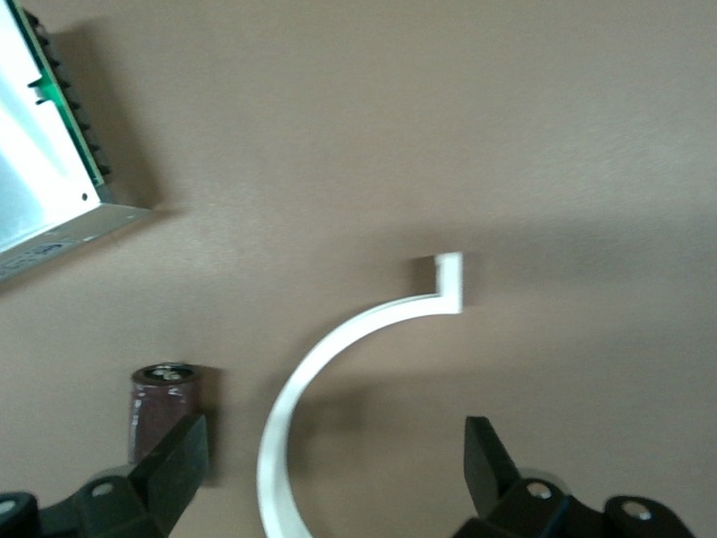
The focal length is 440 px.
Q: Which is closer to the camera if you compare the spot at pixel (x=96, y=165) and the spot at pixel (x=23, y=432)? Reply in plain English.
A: the spot at pixel (x=96, y=165)
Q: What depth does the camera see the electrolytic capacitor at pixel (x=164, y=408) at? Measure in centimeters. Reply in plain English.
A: I'd say 19.1 cm.
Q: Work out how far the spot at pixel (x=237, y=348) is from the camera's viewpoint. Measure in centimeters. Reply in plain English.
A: Its depth is about 21.1 cm.
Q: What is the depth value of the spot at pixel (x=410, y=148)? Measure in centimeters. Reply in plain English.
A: I'd say 20.1 cm.
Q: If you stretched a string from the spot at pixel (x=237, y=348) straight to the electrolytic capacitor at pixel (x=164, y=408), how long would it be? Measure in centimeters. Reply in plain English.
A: About 4.0 cm.
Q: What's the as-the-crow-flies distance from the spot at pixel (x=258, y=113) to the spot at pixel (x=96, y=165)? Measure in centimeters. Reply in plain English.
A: Around 7.2 cm.
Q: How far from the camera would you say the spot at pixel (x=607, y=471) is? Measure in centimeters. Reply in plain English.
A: The camera is 20.6 cm from the spot at pixel (x=607, y=471).
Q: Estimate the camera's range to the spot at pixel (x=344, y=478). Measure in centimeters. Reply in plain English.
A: About 21.2 cm from the camera.
